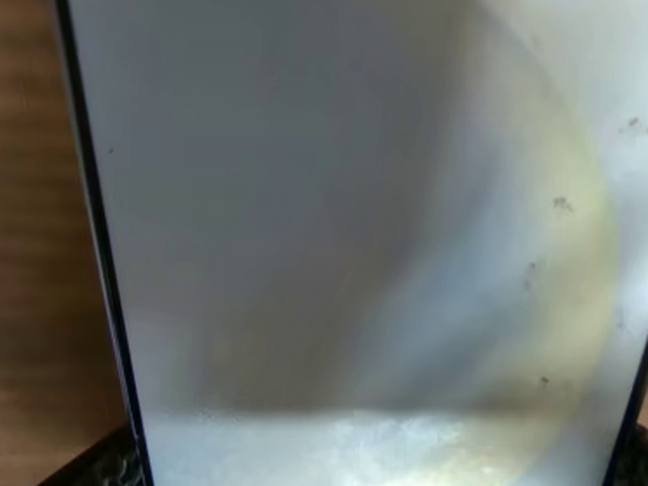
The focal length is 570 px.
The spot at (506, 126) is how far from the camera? ~6.9 centimeters
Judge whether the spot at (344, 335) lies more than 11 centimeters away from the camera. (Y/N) N
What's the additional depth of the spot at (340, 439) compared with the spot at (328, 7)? ~2.3 centimeters
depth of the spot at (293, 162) ~7.3 centimeters
